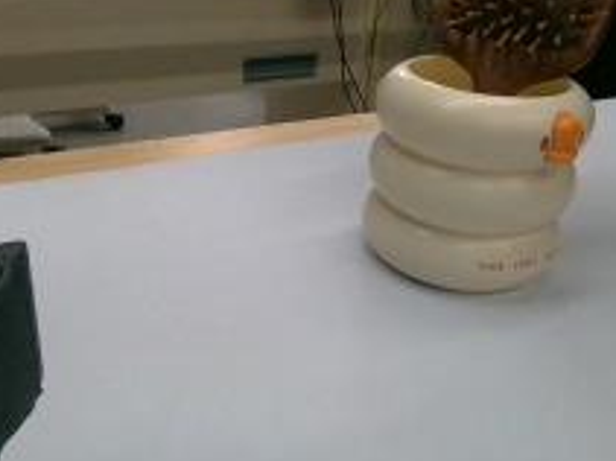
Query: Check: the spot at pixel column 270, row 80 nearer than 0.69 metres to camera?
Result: no
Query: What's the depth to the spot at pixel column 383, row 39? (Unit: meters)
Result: 1.719 metres
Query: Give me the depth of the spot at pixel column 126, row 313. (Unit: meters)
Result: 0.285 metres
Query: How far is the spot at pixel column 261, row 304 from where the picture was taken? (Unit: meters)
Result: 0.299 metres
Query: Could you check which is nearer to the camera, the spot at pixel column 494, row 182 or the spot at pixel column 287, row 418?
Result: the spot at pixel column 287, row 418
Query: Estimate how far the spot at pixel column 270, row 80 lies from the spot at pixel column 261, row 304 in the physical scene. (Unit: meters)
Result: 1.395 metres
